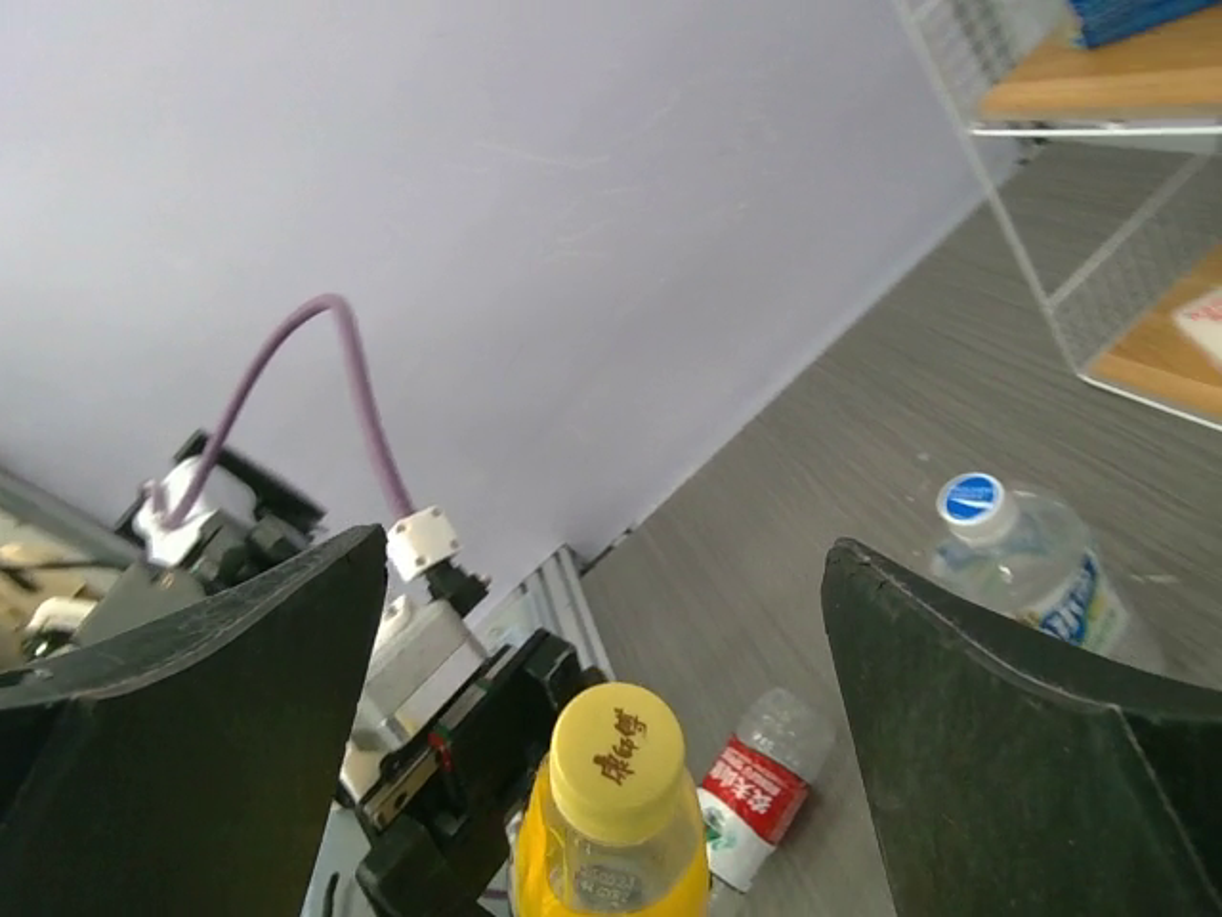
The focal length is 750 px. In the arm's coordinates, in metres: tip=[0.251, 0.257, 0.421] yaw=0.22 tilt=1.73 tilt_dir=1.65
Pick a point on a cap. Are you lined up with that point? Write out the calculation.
Cap: at (615, 742)
Spot straight below the gripper: below the image
Error right in the image ≈ -0.023 m
Error up in the image ≈ -0.017 m (measured parallel to the ground, though from here the point appears above the landing spot)
Image right, in the arm's axes = (cos(yaw), sin(yaw)) = (cos(0.22), sin(0.22)) = (0.976, 0.218)
Image up, in the arm's axes = (-sin(yaw), cos(yaw)) = (-0.218, 0.976)
Move = error right · image right + error up · image up = -0.023 · (0.976, 0.218) + (-0.017) · (-0.218, 0.976) = (-0.019, -0.022) m
Goal = tip + move = (0.251, 0.257) + (-0.019, -0.022) = (0.232, 0.235) m
Distance to move = √((-0.019)² + (-0.022)²) = 0.029 m
Lined up (within 0.02 m)? 0.029 ≥ 0.02, so no
